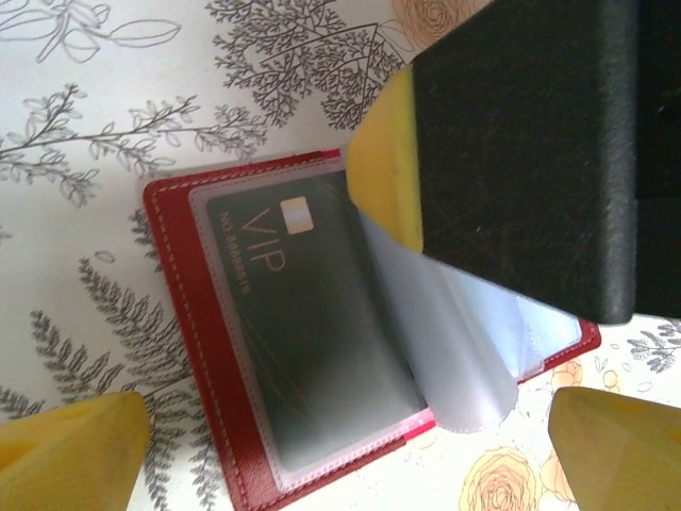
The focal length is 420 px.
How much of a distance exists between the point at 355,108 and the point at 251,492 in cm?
13.3

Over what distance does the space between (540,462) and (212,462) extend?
0.130 m

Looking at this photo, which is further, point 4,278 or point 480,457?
point 480,457

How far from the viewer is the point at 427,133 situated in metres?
0.075

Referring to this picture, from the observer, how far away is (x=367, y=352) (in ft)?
0.455

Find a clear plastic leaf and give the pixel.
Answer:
(458,351)

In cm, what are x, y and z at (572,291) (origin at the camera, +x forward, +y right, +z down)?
(6.5, 3.6, 0.6)

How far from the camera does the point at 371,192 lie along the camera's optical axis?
0.093 metres

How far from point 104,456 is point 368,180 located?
0.253ft

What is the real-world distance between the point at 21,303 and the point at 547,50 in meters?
0.135

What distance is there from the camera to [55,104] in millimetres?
118

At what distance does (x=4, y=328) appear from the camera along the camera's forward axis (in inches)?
4.31

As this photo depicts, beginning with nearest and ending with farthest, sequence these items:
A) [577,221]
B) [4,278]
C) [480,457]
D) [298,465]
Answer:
1. [577,221]
2. [4,278]
3. [298,465]
4. [480,457]

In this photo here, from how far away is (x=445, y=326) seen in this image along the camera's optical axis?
127mm

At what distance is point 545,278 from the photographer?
6.7cm

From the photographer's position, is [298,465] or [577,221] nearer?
[577,221]

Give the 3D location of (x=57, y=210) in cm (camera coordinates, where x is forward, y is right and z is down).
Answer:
(11.6, -8.1, -1.3)

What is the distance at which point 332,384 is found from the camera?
0.440 ft
